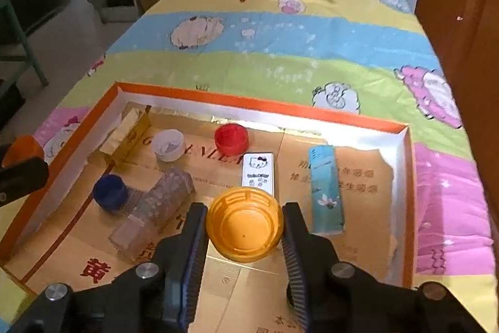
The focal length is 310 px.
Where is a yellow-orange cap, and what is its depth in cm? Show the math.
Location: (244, 224)
Opposite edges: (244, 186), (244, 263)
Size in pixels = 263 - 186 = 77 px
True size ≈ 3.0 cm
Depth = focal length × true size / size in pixels = 310 × 3.0 / 77 = 12.1 cm
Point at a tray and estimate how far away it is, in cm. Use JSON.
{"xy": [264, 111], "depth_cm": 28.0}
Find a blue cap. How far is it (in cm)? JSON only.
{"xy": [110, 191], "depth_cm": 23.7}
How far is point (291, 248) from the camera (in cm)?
9.1
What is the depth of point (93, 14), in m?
1.950
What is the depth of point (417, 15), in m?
0.600
